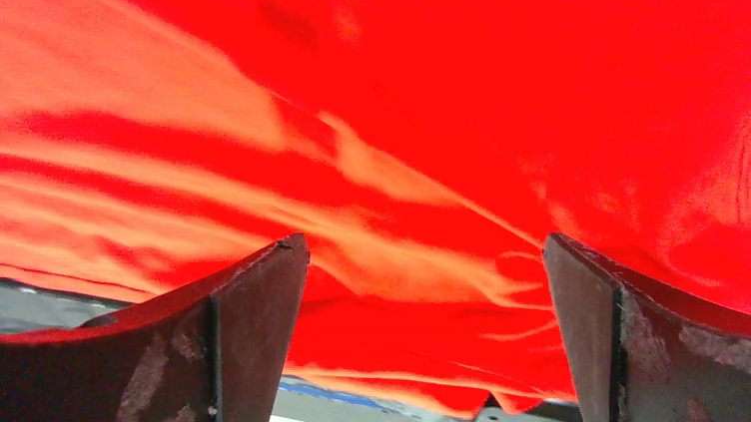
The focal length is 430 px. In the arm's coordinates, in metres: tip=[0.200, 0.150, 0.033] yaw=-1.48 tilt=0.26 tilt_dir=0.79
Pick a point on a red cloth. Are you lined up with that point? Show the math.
Red cloth: pixel (424, 103)
Spot straight below the gripper: (438, 186)
Offset right in the image ≈ -0.005 m
Offset up in the image ≈ 0.037 m
Image right, in the arm's axes = (cos(yaw), sin(yaw)) = (cos(-1.48), sin(-1.48)) = (0.091, -0.996)
Image up, in the arm's axes = (-sin(yaw), cos(yaw)) = (0.996, 0.091)
Move = offset right × image right + offset up × image up = -0.005 × (0.091, -0.996) + 0.037 × (0.996, 0.091) = (0.036, 0.008) m
New position = tip + move = (0.200, 0.150) + (0.036, 0.008) = (0.236, 0.158) m
Distance to move = √(0.036² + 0.008²) = 0.037 m
Lined up (within 0.02 m)? 0.037 ≥ 0.02, so no
